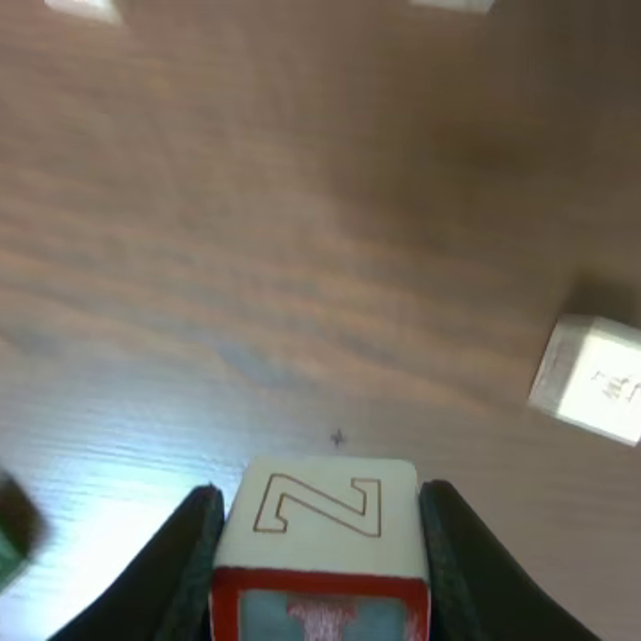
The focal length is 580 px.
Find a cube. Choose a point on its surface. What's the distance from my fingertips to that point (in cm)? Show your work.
Where the fingertips would meet: pixel (308, 530), depth ~ 9.5 cm
Cube: pixel (321, 572), depth ~ 7.3 cm
Forward = object depth - fingertip depth = 7.3 - 9.5 = -2.2 cm
Right of the fingertips ~ 0.2 cm
Down from the fingertips ~ -0.2 cm
Straight-line distance = sqrt(forward**2 + right**2 + down**2) = sqrt((-2.2)**2 + 0.2**2 + (-0.2)**2) = 2.2 cm
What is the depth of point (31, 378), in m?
0.215
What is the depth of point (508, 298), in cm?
21.3
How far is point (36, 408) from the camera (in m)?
0.215
